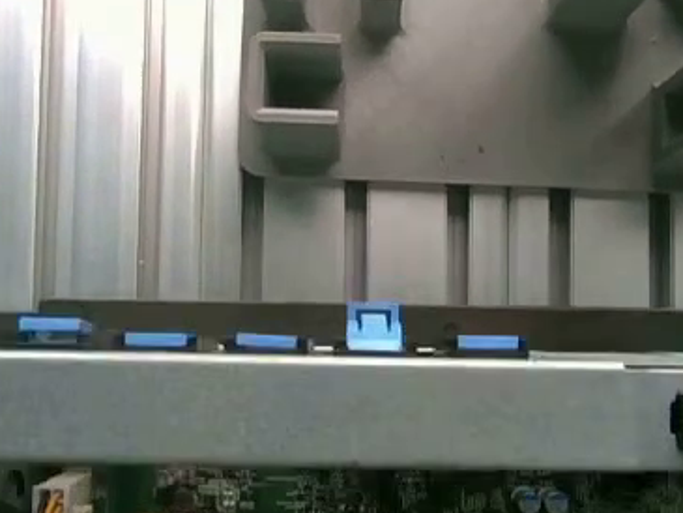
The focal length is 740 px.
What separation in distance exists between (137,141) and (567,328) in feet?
0.581

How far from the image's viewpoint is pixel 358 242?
11.30 inches

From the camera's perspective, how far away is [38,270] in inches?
11.12

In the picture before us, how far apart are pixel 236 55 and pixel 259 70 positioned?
48 mm

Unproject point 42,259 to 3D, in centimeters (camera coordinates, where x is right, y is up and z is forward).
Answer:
(-11.3, -0.1, 28.3)

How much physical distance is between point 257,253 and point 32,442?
17.7cm

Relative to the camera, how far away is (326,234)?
0.285 m

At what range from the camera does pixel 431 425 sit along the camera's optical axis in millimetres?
111

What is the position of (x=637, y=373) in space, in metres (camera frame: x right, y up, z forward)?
(0.046, -0.018, 0.112)

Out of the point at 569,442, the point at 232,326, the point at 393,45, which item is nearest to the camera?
the point at 569,442

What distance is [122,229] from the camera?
0.286m

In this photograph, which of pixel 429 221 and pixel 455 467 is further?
pixel 429 221

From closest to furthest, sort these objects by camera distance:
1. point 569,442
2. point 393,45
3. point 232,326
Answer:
1. point 569,442
2. point 232,326
3. point 393,45

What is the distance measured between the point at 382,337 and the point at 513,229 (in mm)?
155

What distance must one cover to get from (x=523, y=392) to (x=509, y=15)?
21.6 cm

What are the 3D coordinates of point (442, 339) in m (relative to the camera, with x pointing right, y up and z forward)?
(0.037, -0.030, 0.264)

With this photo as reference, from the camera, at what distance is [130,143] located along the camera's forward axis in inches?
11.42

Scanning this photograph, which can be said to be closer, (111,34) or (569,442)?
(569,442)

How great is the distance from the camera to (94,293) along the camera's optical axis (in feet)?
0.923

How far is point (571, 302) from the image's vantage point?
282 millimetres

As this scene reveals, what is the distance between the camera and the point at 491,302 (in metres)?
0.283

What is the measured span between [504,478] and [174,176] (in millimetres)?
167

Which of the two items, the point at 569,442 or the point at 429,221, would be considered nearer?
the point at 569,442
